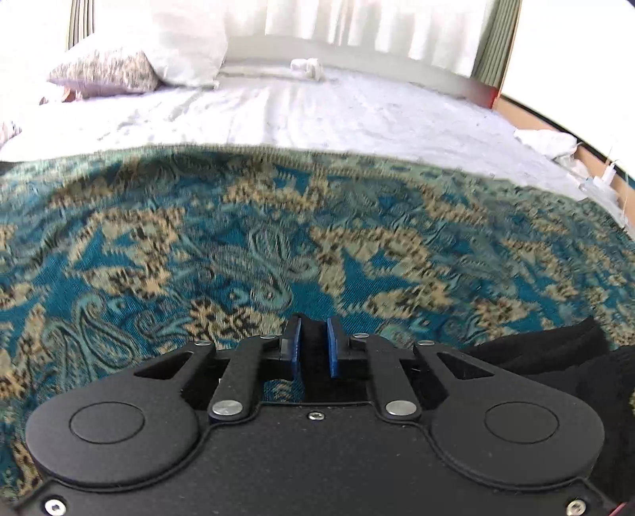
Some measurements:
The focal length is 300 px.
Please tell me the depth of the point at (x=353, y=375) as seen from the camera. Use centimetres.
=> That's 9.3 cm.
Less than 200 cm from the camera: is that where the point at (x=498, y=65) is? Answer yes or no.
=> Yes
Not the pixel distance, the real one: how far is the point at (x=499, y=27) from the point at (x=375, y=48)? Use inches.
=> Estimated: 30.4 in.
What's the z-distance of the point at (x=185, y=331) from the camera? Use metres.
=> About 0.174 m from the camera.
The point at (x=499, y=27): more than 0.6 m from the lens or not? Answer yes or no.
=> Yes
